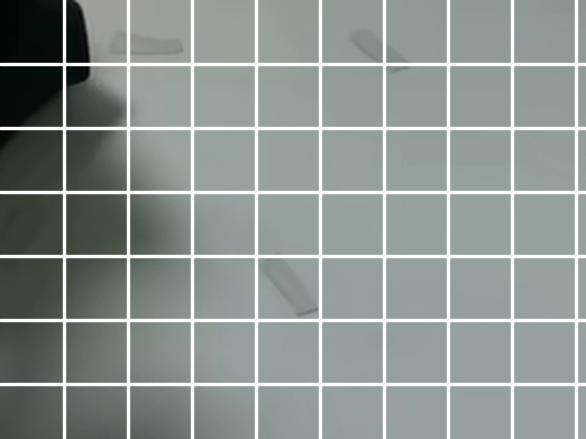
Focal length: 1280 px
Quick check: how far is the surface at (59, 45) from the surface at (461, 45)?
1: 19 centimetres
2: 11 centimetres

1

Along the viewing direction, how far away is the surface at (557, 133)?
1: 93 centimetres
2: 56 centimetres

2

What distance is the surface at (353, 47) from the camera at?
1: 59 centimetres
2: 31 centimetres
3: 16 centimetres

1

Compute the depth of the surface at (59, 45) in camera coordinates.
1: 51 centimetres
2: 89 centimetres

1

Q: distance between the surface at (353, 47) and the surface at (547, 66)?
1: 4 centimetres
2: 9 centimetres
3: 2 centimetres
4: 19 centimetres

2

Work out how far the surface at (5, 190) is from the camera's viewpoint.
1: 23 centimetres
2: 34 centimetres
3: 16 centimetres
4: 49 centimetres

4

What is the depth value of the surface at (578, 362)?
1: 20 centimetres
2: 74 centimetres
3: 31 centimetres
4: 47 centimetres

4

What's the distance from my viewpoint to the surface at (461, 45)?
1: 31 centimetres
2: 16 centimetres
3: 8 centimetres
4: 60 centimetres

4

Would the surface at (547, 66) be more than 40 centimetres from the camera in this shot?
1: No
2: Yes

2

